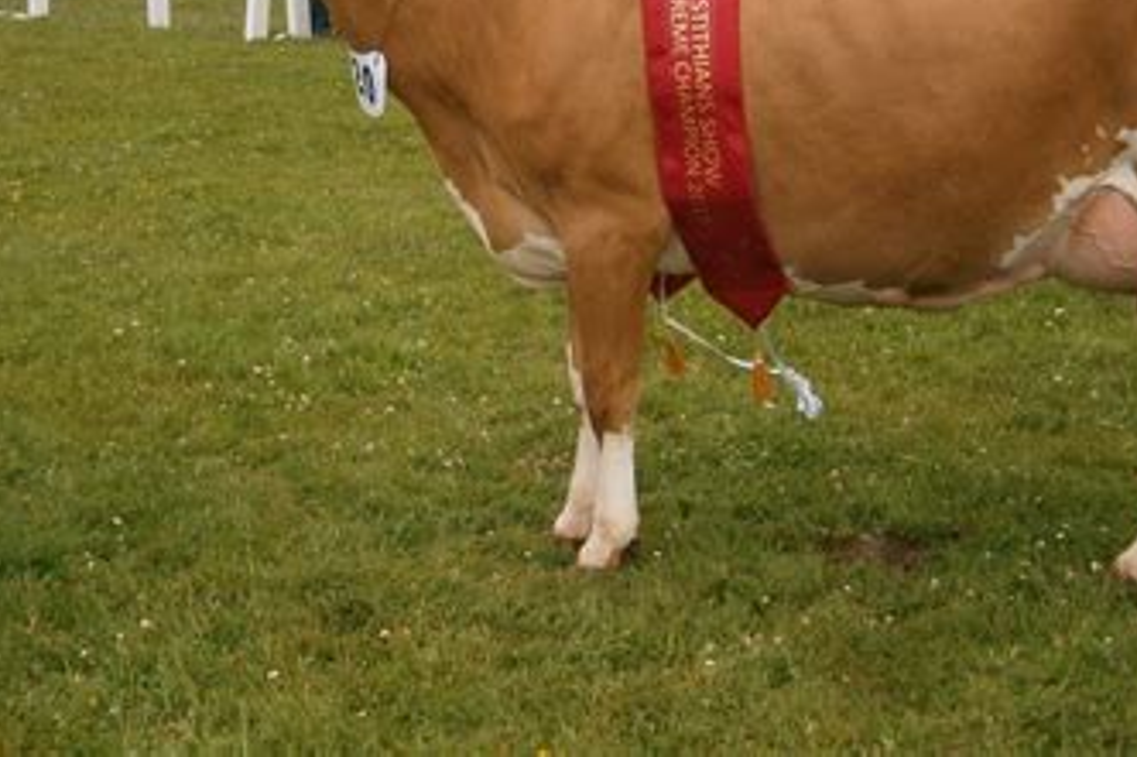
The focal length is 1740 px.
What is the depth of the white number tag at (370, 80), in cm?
457.0
